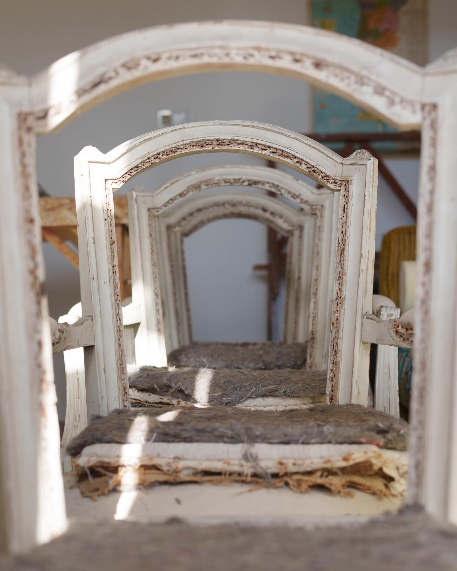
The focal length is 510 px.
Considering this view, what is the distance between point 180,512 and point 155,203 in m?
1.47

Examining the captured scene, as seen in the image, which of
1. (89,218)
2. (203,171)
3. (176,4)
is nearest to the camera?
(89,218)

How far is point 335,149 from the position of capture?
13.9 ft

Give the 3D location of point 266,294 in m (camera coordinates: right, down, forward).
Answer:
(0.34, 0.08, 4.56)

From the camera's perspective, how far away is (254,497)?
110 centimetres

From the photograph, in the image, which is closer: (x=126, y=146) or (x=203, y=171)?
(x=126, y=146)

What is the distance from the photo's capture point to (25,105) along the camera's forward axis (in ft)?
2.75

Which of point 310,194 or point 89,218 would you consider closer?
point 89,218

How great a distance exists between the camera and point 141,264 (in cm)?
219

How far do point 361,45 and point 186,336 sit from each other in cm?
243

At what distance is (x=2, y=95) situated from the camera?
2.72 feet

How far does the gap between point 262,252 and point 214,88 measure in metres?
1.46

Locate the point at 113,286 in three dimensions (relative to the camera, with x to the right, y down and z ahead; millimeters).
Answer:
(-337, 4, 1502)

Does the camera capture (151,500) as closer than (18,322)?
No

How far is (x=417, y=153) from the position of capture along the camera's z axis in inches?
173

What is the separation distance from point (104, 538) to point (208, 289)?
3844mm

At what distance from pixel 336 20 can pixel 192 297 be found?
8.60 feet

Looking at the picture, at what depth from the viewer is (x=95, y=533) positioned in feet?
2.67

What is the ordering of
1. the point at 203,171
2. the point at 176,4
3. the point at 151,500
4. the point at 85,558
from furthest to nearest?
the point at 176,4
the point at 203,171
the point at 151,500
the point at 85,558

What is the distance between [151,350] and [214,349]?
1.96ft

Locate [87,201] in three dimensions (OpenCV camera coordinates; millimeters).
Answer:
(-409, -245, 1493)

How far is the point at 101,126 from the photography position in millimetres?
4391

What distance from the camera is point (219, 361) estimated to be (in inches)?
95.3
